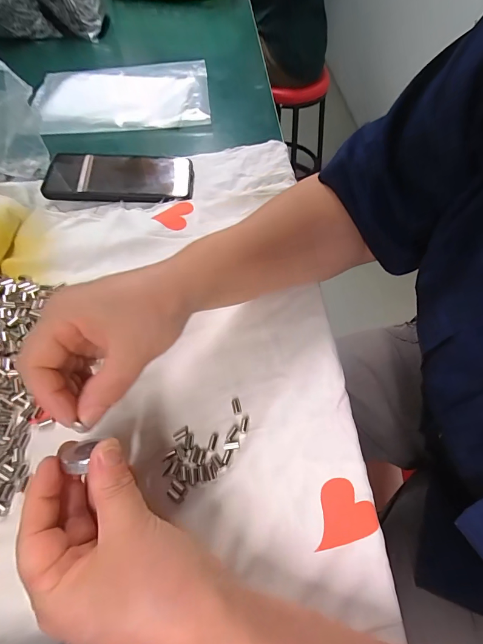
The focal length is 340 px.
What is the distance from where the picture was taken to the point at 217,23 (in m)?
0.823

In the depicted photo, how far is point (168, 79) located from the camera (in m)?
0.599

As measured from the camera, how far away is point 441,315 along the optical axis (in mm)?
237

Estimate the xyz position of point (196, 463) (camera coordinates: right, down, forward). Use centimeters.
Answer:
(-3.1, 10.5, 24.5)

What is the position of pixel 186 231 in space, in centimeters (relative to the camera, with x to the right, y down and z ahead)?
(-5.6, -9.7, 39.6)

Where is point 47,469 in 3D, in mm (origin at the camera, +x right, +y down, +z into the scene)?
(-103, 81, 192)

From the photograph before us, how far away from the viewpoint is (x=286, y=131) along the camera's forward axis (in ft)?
4.715

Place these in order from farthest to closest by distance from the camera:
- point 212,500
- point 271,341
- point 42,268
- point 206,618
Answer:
point 42,268
point 271,341
point 212,500
point 206,618

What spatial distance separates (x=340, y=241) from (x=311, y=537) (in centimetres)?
23.3

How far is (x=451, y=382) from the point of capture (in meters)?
0.242

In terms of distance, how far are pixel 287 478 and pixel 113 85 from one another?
2.084 feet

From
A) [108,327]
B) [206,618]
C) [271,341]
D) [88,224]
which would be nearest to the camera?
[206,618]

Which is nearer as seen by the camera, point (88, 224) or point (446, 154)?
point (446, 154)

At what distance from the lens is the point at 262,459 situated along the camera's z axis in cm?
24.0

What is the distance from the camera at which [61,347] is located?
20.0 cm

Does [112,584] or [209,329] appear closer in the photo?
[112,584]

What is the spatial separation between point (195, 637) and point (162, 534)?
0.047m

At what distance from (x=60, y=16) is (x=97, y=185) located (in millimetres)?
516

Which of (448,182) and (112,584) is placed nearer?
(112,584)

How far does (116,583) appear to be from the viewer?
0.513ft

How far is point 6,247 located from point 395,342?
1.533ft

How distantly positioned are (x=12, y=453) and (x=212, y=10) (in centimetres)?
99.4

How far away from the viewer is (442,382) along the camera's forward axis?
9.89 inches
